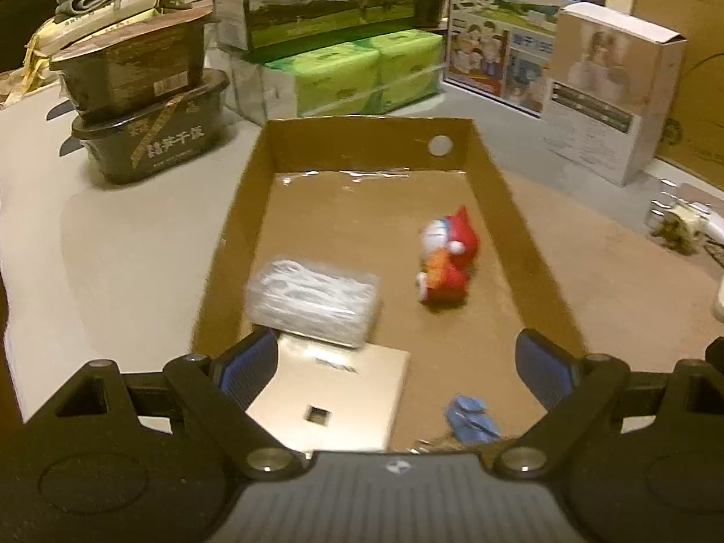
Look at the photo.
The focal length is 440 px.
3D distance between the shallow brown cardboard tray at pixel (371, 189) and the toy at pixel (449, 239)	5.4 inches.
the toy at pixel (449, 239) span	2.8 inches.
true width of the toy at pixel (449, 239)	1.6 inches.
